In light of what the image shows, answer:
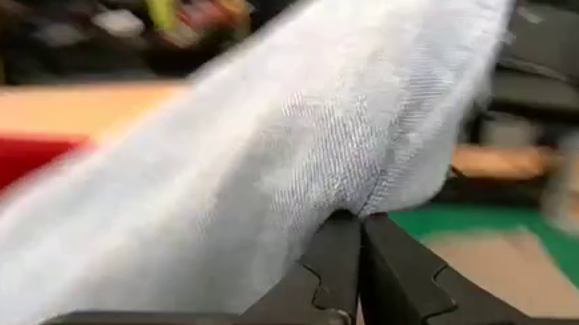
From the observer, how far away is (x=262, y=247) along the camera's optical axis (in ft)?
0.355

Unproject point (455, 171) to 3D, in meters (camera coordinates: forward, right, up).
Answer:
(0.716, 0.280, -0.015)

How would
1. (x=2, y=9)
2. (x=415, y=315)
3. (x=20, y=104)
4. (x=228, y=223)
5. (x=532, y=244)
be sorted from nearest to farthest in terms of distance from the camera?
(x=415, y=315) < (x=228, y=223) < (x=532, y=244) < (x=20, y=104) < (x=2, y=9)

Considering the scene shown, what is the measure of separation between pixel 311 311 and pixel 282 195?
49 millimetres

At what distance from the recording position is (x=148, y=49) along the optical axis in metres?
2.157

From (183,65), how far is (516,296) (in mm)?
1994

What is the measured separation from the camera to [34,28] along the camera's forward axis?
7.163 feet

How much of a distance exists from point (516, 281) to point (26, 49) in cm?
246.7

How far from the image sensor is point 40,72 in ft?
7.430

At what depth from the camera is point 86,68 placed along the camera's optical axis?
2269mm

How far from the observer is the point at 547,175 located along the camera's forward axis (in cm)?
65.7

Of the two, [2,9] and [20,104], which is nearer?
[20,104]

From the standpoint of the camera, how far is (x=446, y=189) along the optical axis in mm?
671

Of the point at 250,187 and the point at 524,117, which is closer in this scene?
the point at 250,187

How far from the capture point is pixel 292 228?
106mm

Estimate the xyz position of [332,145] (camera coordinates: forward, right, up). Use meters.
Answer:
(0.107, 0.011, 0.004)

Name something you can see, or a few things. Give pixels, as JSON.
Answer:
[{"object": "shirt", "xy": [376, 185]}]

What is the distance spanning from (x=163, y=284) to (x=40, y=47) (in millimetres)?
2519
